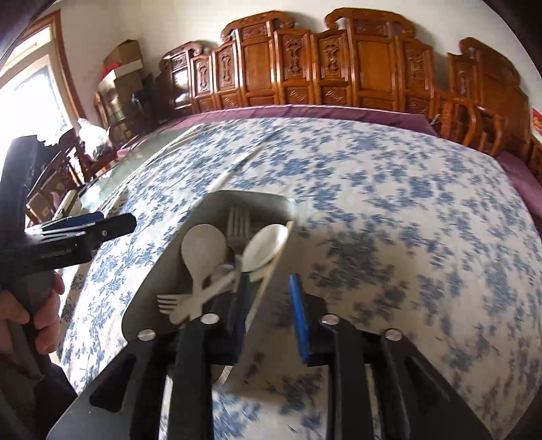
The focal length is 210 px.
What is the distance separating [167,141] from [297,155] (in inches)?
21.05

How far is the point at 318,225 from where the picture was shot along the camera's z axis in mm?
266

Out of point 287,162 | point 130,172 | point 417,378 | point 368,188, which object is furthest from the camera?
point 130,172

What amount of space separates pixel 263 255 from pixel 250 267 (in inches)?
0.75

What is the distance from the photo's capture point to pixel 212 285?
0.670 ft

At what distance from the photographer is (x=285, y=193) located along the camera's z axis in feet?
1.052

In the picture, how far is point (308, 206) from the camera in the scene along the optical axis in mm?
293

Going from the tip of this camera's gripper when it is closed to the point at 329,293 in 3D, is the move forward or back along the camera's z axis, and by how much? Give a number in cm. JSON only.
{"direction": "forward", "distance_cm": 7.1}

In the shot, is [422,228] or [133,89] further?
[133,89]

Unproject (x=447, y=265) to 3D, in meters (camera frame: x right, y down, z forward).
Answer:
(0.219, 0.046, 0.184)

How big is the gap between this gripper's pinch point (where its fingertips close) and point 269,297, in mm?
45

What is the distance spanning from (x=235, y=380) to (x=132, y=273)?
0.742 ft

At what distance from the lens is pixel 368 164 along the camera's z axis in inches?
13.60

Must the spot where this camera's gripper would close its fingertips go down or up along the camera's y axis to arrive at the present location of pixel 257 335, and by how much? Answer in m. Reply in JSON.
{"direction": "down", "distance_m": 0.055}

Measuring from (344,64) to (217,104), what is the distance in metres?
0.913

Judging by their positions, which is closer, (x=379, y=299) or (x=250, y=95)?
(x=379, y=299)

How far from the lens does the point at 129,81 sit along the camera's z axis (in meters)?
1.186

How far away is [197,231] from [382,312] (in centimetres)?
22.3

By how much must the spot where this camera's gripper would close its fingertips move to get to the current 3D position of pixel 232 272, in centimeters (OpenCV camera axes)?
(-4.1, 1.1, 8.8)

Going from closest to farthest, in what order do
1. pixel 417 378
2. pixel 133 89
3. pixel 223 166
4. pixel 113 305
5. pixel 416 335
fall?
pixel 417 378 → pixel 416 335 → pixel 113 305 → pixel 223 166 → pixel 133 89

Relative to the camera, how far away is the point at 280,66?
976 mm

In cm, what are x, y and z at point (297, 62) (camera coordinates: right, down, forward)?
(16.2, -97.0, 92.9)

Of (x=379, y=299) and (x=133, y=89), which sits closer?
(x=379, y=299)

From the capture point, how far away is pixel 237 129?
57.4 cm

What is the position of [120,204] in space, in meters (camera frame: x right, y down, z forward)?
(-0.361, -0.058, 0.407)

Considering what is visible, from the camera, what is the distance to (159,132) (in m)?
1.258

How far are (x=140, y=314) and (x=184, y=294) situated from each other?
0.055m
